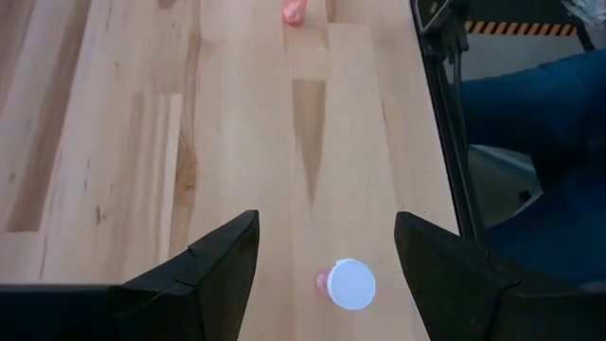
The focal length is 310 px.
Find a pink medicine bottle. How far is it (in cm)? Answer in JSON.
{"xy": [349, 283], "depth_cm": 17.8}
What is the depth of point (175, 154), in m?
0.248
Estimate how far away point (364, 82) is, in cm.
29.3
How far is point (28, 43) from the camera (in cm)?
26.0
